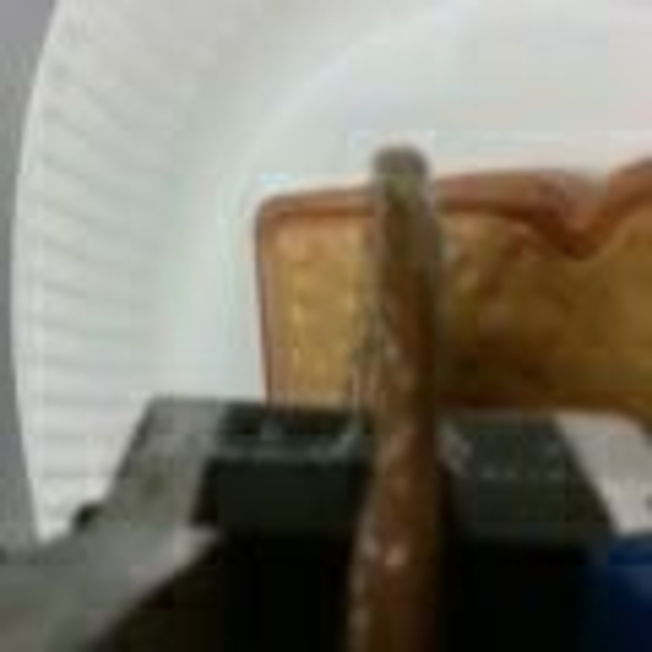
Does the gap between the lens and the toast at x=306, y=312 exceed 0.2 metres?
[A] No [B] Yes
[A] No
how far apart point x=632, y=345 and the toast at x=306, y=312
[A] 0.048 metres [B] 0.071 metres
[A] 0.048 metres
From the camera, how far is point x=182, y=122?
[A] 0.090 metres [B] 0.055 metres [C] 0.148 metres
[C] 0.148 metres
